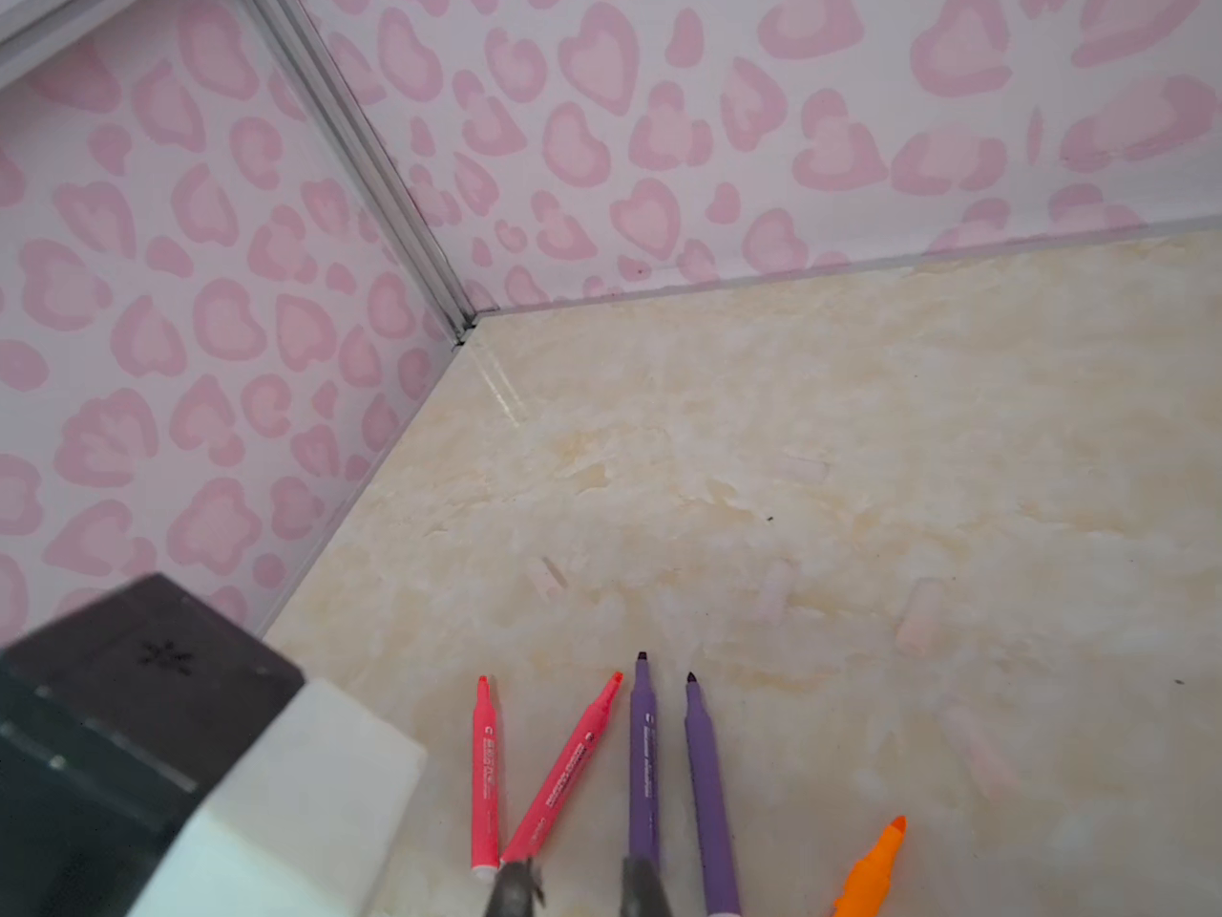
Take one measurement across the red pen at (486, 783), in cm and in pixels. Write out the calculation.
Physical span: about 11.7 cm
Edges: (486, 677), (486, 880)
Span in the image = 880 - 677 = 203 px
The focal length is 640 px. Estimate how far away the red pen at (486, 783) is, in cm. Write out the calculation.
Distance = focal length * physical span / span in the image = 640 * 11.7 / 203 = 36.9 cm
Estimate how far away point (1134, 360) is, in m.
0.379
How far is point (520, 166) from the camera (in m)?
0.640
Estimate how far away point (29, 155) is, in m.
0.492
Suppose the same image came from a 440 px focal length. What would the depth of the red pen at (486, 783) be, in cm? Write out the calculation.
Distance = focal length * physical span / span in the image = 440 * 11.7 / 203 = 25.4 cm
